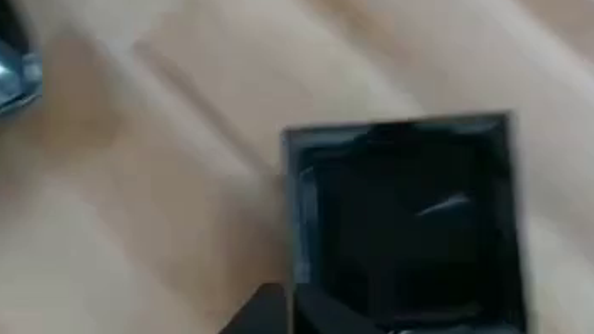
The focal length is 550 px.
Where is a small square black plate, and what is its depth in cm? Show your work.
Position in the image: (398, 183)
Opposite edges: (295, 244), (515, 227)
Apparent size = √((515 − 295)² + (244 − 227)²) = 221 px
Physical size ≈ 6.0 cm
Depth = focal length × physical size ÷ apparent size = 550 × 6.0 ÷ 221 = 14.9 cm
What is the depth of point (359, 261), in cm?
15.4
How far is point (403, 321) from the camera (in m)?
0.15
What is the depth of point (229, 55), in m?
0.17
